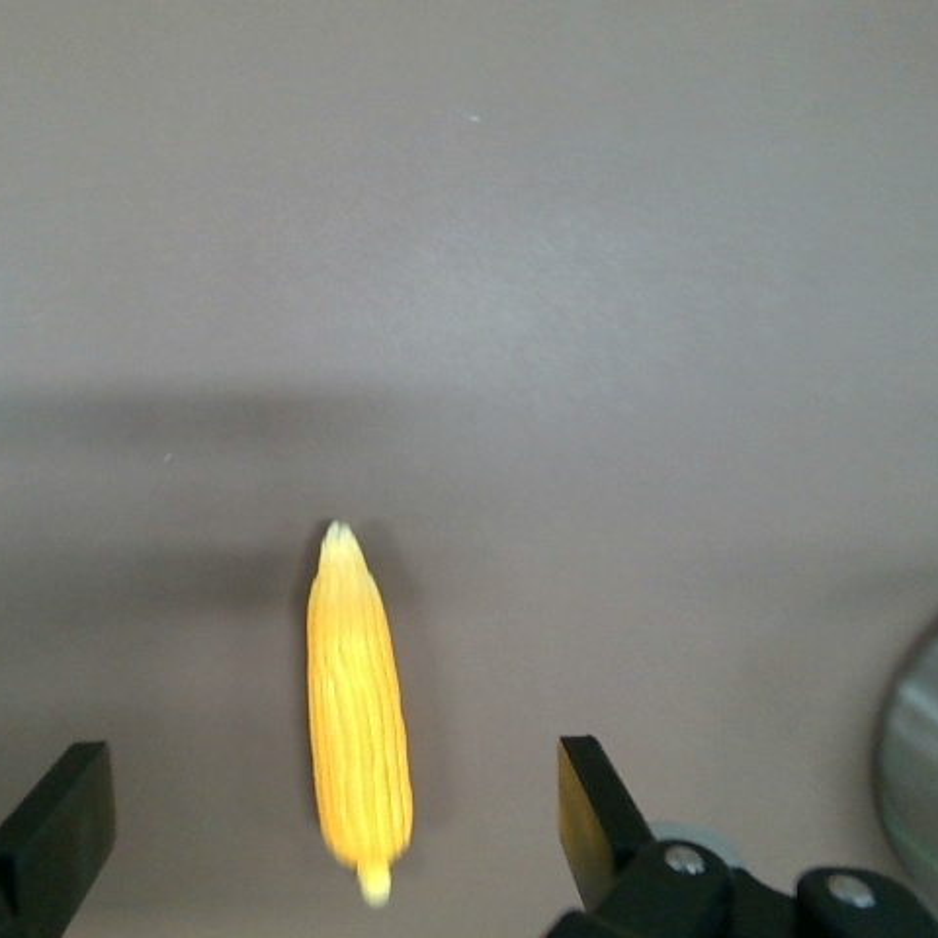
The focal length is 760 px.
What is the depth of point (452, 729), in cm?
42.5
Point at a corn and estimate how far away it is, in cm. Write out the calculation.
Location: (364, 786)
Opposite edges: (309, 719), (401, 709)
Size in pixels = √((401 − 309)² + (719 − 709)²) = 93 px
True size ≈ 4.7 cm
Distance from the camera = focal length × true size / size in pixels = 760 × 4.7 / 93 = 38.4 cm
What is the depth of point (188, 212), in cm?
38.0
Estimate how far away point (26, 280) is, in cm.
38.5
